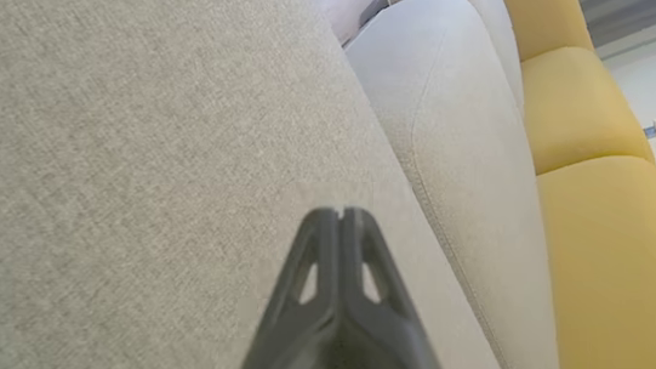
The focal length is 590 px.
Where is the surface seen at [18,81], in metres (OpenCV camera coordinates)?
(-0.082, -0.027, 0.158)

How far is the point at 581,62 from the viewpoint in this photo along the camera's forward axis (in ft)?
7.820

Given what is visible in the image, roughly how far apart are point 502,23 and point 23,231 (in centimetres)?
213.8

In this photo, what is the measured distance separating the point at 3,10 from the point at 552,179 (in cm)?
166.5

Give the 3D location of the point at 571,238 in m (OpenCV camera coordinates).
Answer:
(0.565, 0.125, 1.366)

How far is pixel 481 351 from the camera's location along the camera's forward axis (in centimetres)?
48.4

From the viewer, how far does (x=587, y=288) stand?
46.66 inches

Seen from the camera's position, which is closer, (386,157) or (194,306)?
(194,306)

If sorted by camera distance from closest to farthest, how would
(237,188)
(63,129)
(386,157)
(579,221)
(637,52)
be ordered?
(63,129) < (237,188) < (386,157) < (579,221) < (637,52)

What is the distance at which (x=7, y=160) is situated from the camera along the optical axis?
0.147m

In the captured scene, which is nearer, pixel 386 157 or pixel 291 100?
pixel 291 100

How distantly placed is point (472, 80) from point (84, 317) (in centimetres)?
94.0

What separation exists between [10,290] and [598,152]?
1.813 m

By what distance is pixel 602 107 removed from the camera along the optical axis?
74.83 inches

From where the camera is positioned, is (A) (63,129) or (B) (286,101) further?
(B) (286,101)

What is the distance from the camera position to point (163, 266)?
0.598 ft

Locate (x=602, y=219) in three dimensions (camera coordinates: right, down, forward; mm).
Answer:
(643, 81, 1379)

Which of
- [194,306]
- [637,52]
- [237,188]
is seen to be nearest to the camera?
[194,306]

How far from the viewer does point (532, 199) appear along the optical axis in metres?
1.242

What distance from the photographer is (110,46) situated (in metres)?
0.193

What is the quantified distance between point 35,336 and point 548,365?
83.1 cm

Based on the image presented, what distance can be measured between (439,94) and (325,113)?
0.511 m

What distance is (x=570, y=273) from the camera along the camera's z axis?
4.111 ft
